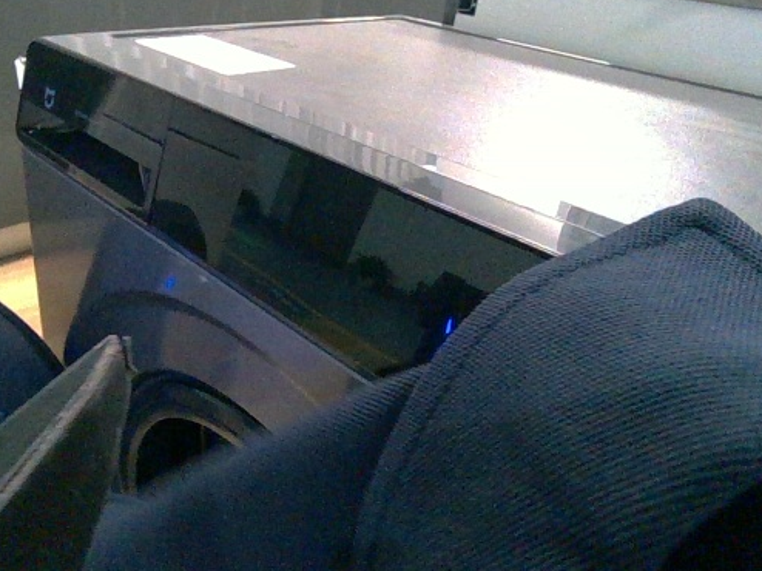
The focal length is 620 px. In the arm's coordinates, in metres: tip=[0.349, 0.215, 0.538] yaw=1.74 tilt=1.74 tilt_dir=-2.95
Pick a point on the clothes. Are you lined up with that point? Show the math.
Clothes: pixel (582, 400)
Going straight down, the gripper lands at: (321, 542)
Error right in the picture ~ 0.024 m
Error up in the picture ~ -0.026 m (measured parallel to the ground, though from here the point appears above the landing spot)
Picture right, in the arm's axes = (cos(yaw), sin(yaw)) = (cos(1.74), sin(1.74)) = (-0.168, 0.986)
Picture up, in the arm's axes = (-sin(yaw), cos(yaw)) = (-0.986, -0.168)
Move = error right * picture right + error up * picture up = 0.024 * (-0.168, 0.986) + (-0.026) * (-0.986, -0.168) = (0.022, 0.028) m
Goal = tip + move = (0.349, 0.215) + (0.022, 0.028) = (0.371, 0.243) m
Length of the move = sqrt(0.022**2 + 0.028**2) = 0.036 m
Lined up (within 0.02 m)? 0.036 >= 0.02, so no
